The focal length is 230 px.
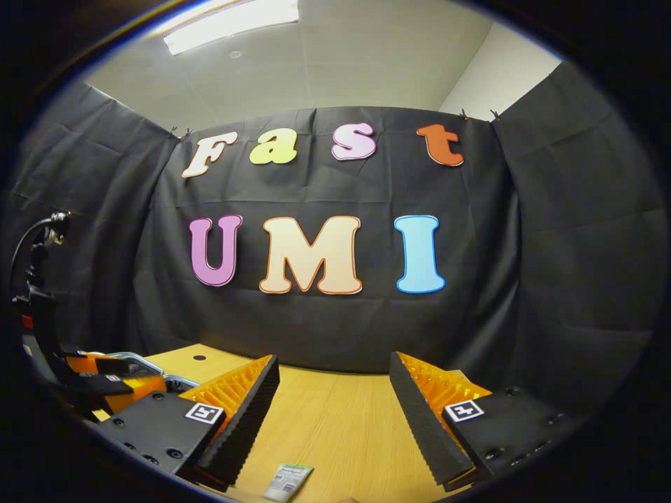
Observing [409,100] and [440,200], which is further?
[409,100]

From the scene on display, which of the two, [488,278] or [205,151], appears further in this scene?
[205,151]

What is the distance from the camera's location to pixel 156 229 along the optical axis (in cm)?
88.9

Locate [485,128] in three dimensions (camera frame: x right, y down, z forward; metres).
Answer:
(0.800, -0.762, 0.811)

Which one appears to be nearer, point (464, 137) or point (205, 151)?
point (464, 137)

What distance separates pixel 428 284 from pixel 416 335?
0.213m

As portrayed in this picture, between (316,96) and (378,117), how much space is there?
1553 millimetres

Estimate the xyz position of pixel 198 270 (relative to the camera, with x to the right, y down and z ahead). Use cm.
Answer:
(-58.4, 8.8, 81.3)

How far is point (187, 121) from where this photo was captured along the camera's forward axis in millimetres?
1914

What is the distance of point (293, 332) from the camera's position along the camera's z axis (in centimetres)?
75.4

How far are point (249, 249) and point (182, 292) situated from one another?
41.7cm

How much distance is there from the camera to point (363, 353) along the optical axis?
0.716 meters

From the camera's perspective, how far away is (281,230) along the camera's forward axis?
0.811 meters

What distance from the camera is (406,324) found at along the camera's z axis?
2.346 feet

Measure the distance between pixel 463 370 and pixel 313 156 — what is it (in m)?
1.222

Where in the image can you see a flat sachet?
[287,480]

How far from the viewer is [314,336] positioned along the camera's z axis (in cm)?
74.5

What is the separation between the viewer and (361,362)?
27.96 inches
